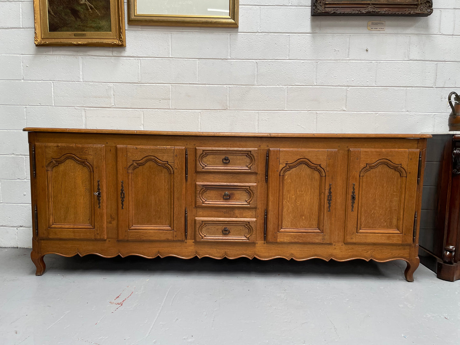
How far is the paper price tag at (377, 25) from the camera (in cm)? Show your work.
Opposite edges: (367, 25), (385, 26)
True span ≈ 14.1 cm
Apparent span = √((385 − 367)² + (26 − 25)²) = 18 px
Focal length ≈ 300 px
Depth = focal length × true span / apparent span = 300 × 14.1 / 18 = 235.0 cm
